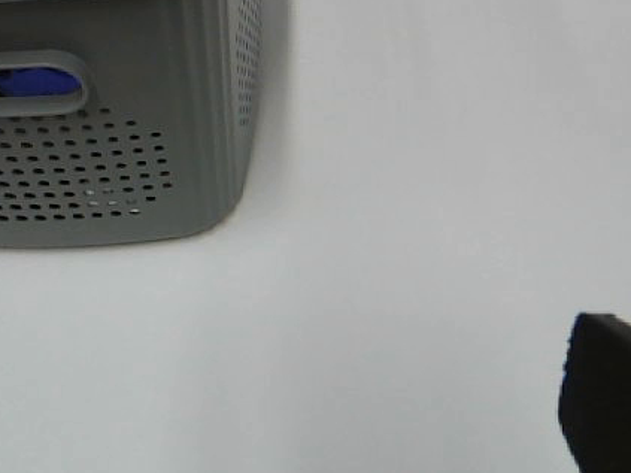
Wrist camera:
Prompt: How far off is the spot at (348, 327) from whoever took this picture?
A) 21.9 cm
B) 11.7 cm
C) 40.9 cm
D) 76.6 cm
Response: C

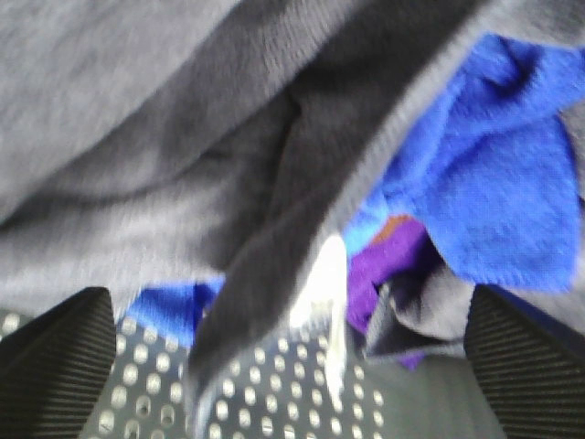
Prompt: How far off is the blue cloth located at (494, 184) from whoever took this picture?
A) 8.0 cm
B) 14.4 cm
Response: B

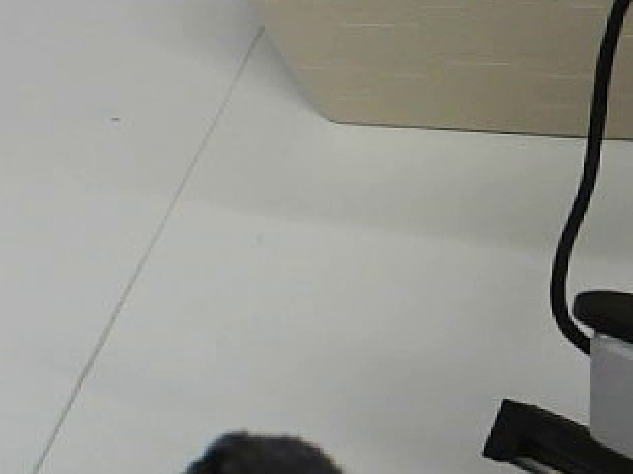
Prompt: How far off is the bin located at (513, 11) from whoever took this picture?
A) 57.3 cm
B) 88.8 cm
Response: A

